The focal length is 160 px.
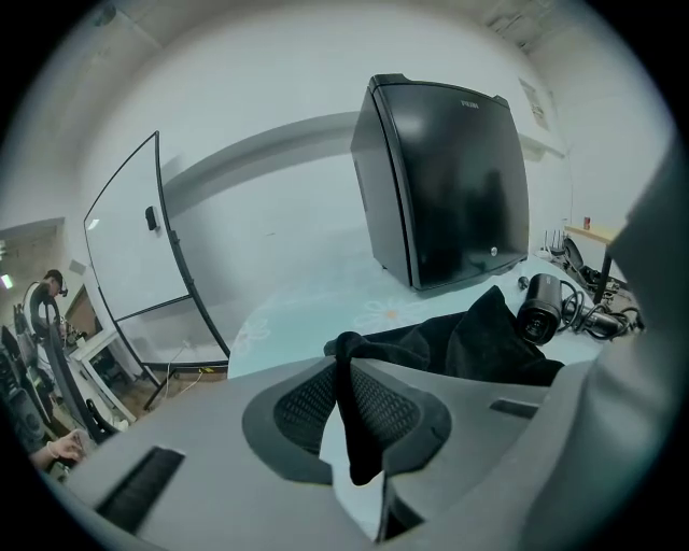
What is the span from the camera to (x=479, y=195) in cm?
26.1

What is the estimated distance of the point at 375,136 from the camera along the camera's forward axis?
29.5cm

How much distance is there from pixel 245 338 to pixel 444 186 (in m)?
0.55

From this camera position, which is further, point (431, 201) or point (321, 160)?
point (321, 160)

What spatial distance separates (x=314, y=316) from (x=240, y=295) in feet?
2.66

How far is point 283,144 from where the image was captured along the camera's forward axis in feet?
2.33

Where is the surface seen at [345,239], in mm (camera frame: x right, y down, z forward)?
(4, -210, 905)

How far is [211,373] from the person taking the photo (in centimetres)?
114.9

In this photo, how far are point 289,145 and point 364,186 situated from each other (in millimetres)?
569

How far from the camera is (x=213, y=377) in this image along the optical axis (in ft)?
3.72

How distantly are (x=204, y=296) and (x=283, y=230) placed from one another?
0.76 meters

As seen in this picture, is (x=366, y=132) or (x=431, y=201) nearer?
(x=431, y=201)

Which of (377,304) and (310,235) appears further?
(310,235)

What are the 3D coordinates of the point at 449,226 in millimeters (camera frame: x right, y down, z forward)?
(208, -99, 282)

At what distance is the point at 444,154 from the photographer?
23.4 centimetres

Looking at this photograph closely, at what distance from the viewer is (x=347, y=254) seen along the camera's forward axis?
933mm

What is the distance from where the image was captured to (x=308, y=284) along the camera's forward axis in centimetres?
63.0
